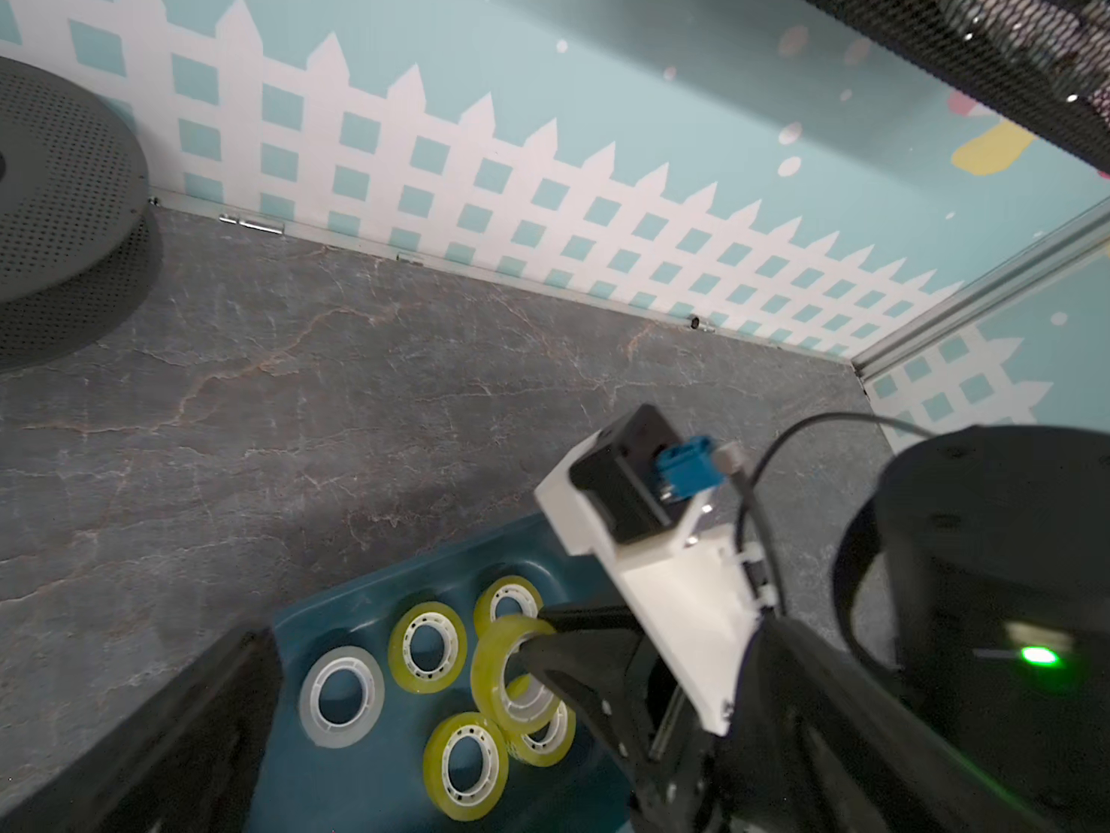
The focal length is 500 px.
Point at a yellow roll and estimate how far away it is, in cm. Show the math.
Location: (470, 803)
Endpoints: (422, 766), (507, 766)
Size in pixels = 507 - 422 = 85 px
True size ≈ 5.1 cm
Depth = focal length * true size / size in pixels = 500 * 5.1 / 85 = 30.0 cm
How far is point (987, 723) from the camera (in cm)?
10.2
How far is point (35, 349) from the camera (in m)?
0.324
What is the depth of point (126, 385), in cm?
33.8
